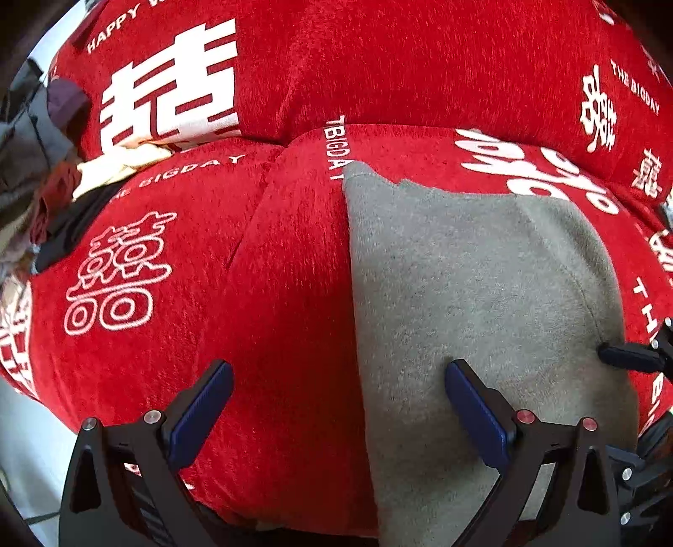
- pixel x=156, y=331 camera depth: 18.8 centimeters
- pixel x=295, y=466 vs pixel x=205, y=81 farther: pixel x=205, y=81
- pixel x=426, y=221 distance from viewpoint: 15.9 centimeters
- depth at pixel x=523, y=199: 17.6 centimeters
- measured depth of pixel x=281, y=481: 12.9 centimeters
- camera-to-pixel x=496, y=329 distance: 11.1 centimeters
